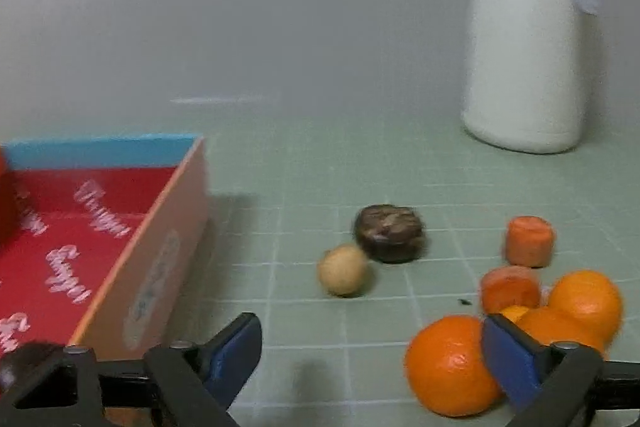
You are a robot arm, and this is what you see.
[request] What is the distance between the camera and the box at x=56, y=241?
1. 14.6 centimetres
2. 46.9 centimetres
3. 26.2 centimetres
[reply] 3.
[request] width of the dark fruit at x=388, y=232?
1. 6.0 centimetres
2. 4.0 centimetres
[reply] 2.
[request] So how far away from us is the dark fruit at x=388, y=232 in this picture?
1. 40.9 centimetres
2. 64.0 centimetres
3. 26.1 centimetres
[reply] 3.
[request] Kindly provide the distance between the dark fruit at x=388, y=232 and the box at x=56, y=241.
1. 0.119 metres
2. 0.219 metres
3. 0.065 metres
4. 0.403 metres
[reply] 2.
